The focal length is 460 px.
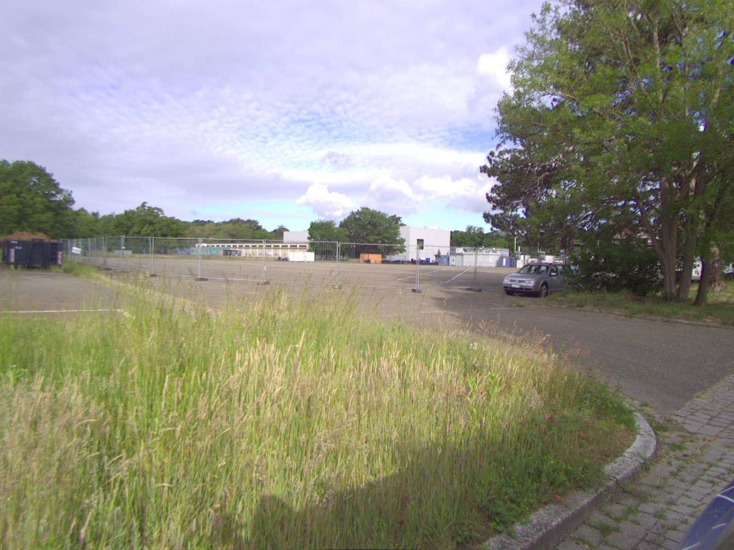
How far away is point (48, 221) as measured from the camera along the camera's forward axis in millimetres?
78182

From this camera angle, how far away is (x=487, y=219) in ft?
78.8

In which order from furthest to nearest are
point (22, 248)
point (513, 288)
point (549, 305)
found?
point (22, 248), point (513, 288), point (549, 305)

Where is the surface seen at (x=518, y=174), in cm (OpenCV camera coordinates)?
(763, -489, 2291)

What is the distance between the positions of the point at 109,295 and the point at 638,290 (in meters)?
18.2

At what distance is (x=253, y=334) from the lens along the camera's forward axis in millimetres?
5179

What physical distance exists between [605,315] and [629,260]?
4.87 meters

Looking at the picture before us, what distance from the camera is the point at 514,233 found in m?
23.6

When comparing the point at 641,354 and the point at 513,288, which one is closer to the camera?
the point at 641,354

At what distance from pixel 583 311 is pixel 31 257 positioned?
27848 mm

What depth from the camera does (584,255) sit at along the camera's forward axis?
16.5 meters

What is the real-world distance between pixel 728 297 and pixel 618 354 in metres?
14.9

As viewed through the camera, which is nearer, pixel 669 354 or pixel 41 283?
pixel 669 354

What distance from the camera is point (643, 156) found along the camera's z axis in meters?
13.1

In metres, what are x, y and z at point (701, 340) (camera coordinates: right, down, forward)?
(6.74, 1.27, 9.20)

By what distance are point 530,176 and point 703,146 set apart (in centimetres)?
1117

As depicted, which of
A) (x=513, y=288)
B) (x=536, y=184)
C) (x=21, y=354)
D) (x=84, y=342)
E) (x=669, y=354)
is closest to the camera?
(x=21, y=354)

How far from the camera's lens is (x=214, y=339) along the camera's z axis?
17.3 ft

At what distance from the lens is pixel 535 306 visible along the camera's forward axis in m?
15.5

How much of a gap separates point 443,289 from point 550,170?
8.56 meters

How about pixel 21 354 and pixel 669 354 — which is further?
pixel 669 354

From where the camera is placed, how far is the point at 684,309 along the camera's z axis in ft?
44.0

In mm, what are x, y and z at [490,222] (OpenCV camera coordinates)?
(6530, -2697, 24066)
